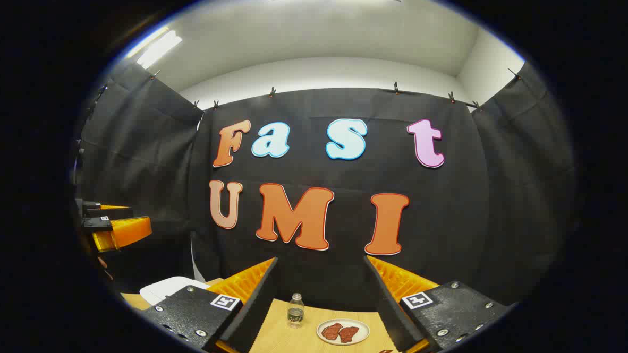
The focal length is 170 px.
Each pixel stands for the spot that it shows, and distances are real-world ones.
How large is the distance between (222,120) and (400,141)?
44.53 inches

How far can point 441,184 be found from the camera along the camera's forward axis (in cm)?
59.2

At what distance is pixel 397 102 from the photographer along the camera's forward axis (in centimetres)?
73.9

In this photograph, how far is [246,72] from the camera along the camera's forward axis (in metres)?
1.21

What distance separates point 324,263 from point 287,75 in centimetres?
140.6

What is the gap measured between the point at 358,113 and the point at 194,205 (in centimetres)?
117.2

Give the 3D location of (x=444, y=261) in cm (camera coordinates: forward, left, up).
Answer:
(49.5, -57.8, -42.5)

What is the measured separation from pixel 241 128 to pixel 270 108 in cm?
22.2

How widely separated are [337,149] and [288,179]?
26.8cm

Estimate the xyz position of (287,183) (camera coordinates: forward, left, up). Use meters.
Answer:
(0.771, 0.120, -0.038)

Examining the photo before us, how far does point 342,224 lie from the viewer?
2.190 feet

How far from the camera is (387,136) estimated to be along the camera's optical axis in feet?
2.32

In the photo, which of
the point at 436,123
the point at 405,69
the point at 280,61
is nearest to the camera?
the point at 436,123

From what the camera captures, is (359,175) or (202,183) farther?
(202,183)

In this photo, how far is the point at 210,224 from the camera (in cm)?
86.2

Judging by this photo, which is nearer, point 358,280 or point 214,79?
point 358,280

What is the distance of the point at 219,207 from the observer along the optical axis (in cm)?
86.7

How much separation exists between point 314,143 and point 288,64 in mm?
982

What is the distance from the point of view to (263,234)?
2.457 feet

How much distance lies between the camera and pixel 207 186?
2.985 feet

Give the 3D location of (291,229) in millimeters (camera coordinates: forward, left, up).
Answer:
(715, 99, -266)

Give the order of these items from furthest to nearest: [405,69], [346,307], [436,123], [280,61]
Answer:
1. [280,61]
2. [405,69]
3. [436,123]
4. [346,307]
